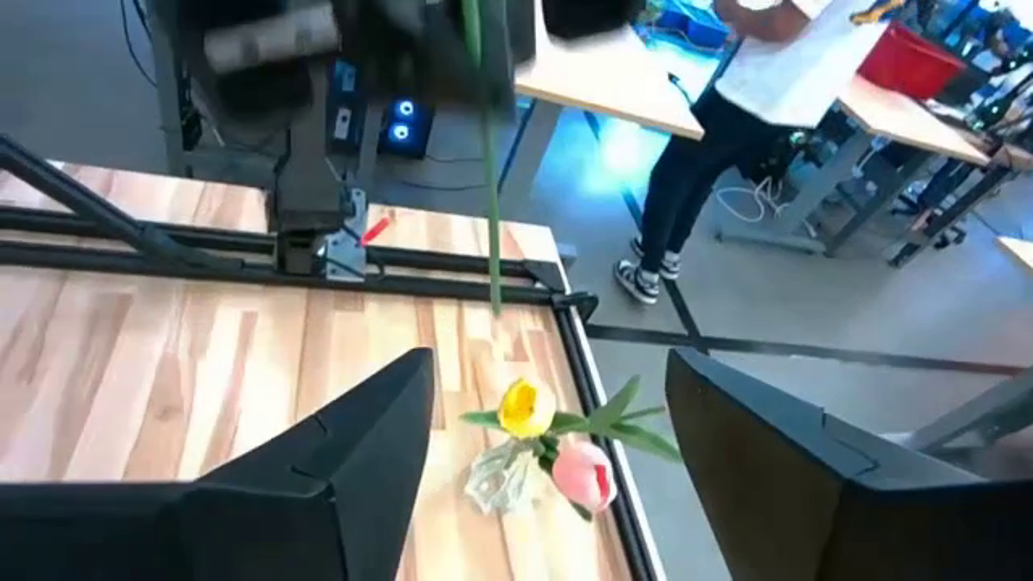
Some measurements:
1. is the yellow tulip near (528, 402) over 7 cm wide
No
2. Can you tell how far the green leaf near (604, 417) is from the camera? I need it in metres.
~0.410 m
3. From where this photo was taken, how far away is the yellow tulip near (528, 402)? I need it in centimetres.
~30.2 cm
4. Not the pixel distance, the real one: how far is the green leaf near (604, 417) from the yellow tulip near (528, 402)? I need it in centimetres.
~13.0 cm
